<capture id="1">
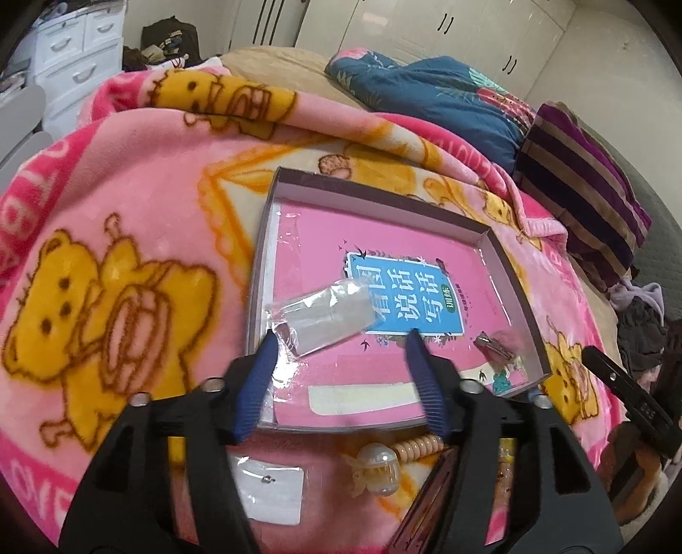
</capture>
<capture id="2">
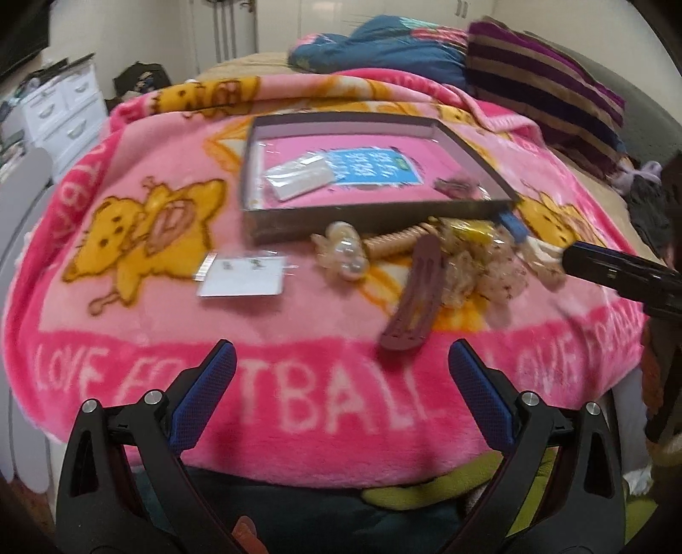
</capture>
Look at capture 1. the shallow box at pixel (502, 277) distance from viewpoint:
30.9 centimeters
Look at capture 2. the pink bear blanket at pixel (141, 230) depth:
22.5 centimeters
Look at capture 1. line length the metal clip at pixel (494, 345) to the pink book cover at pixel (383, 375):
13.0 centimeters
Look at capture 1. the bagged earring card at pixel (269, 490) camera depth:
10.8 centimeters
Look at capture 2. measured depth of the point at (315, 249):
22.7 centimeters
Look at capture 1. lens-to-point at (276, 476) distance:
11.6 centimeters
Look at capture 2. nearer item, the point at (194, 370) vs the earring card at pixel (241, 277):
the point at (194, 370)
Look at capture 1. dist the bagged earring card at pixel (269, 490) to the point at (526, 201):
67.4 centimeters
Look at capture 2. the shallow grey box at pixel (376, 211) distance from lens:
21.6 centimeters
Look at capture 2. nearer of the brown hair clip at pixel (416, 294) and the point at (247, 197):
the brown hair clip at pixel (416, 294)
